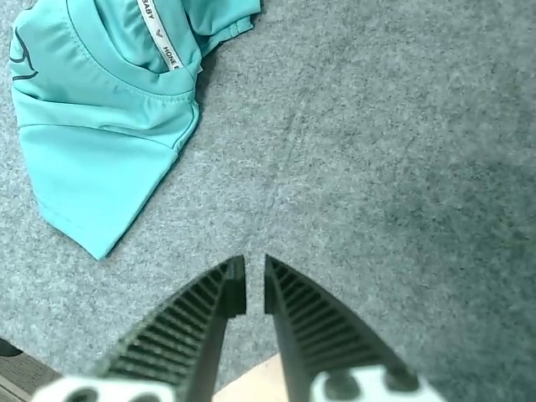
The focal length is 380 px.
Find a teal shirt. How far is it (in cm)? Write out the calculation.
Location: (93, 126)
Edge pixels: (13, 35), (190, 136)
Size in pixels = √((190 − 13)² + (136 − 35)²) = 204 px
Real size ≈ 14.2 cm
Distance = focal length × real size ÷ size in pixels = 380 × 14.2 ÷ 204 = 26.5 cm
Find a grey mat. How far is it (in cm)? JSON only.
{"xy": [402, 126], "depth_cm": 25.5}
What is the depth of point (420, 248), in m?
0.242
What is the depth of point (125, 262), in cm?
29.0
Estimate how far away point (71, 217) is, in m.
0.298
